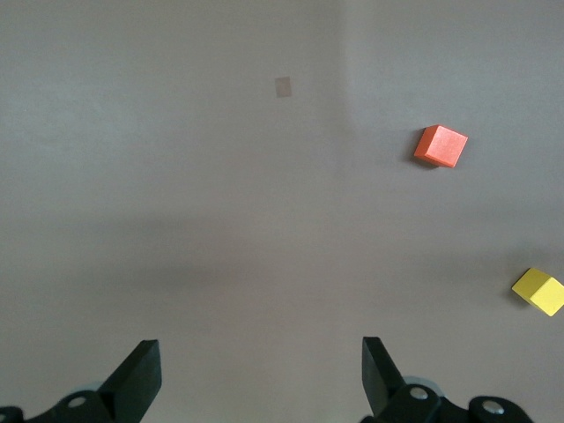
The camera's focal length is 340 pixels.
The forward distance from the fingertips along the approach axis to the red block @ (441, 144) is 0.344 metres.
The left/right gap between the gripper fingers and the red block @ (441, 144) measures 0.238 metres right.
